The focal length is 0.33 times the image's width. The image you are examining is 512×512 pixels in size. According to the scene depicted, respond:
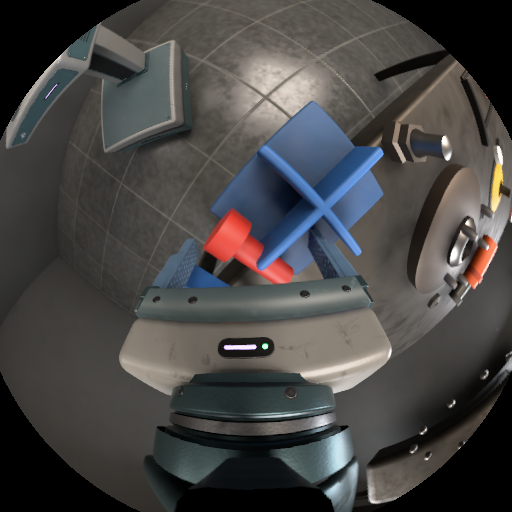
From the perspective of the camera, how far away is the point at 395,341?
0.39 metres

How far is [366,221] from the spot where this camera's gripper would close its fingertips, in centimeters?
13.4

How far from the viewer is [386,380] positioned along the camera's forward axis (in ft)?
3.58

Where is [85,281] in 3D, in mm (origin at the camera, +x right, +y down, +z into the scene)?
(-1984, 297, 1237)

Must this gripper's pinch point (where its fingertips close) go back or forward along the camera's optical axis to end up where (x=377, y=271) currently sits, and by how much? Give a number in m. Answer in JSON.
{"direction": "forward", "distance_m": 0.042}

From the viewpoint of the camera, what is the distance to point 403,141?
86 mm

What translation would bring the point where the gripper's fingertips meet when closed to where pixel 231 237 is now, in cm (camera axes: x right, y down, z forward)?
(-1.4, 0.0, -4.1)

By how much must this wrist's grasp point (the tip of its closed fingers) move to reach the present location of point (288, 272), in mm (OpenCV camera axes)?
(34, 29, -8)

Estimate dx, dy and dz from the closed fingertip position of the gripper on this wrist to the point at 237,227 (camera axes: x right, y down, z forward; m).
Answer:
(-0.010, -0.008, -0.040)

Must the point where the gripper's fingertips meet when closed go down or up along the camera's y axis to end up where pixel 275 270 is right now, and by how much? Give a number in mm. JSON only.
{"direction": "down", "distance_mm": 26}

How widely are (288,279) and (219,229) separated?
79 mm

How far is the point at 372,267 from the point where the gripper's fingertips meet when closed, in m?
0.18

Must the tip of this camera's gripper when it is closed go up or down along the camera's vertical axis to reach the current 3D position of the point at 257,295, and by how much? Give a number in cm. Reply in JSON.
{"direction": "down", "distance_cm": 3.1}

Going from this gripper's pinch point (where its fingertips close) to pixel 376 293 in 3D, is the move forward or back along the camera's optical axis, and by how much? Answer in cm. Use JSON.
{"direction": "forward", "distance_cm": 6.9}

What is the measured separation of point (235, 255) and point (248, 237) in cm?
1.8

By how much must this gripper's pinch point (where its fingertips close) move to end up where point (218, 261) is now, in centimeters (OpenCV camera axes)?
(-25.1, 5.1, 96.7)

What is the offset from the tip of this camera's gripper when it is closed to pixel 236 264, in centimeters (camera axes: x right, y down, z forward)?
(-2.2, 2.5, 6.0)

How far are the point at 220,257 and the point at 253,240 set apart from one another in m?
0.03

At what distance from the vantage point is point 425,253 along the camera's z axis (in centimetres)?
15.5

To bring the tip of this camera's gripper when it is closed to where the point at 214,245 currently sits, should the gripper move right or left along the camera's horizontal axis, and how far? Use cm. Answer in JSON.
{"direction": "left", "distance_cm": 2.7}
